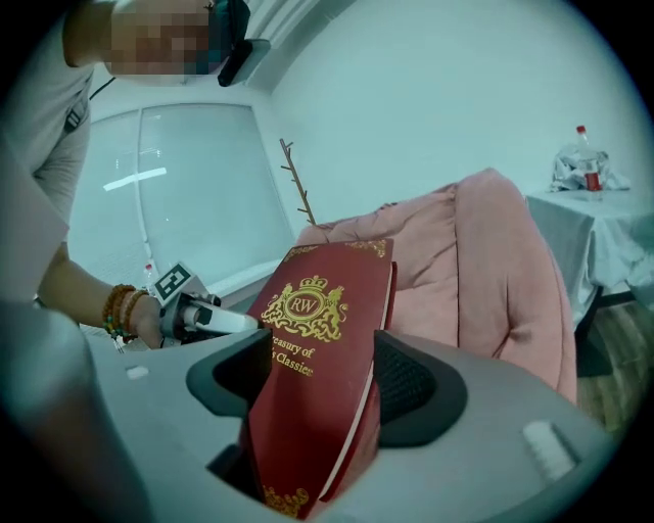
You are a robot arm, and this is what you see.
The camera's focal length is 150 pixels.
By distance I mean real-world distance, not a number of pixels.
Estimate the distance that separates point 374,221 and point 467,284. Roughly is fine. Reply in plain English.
Straight-line distance, point 374,221 to point 467,284: 26 cm.
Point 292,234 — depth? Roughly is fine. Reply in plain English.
Measured from the camera, point 292,234 is 139 cm away.
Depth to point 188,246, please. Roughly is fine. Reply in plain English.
From the lens, point 188,246 is about 83 cm away.
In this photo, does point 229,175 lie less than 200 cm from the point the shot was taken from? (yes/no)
Yes
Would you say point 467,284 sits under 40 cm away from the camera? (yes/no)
Yes
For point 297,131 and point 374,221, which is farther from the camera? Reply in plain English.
Of point 297,131 and point 374,221, the more remote from the camera is point 297,131.
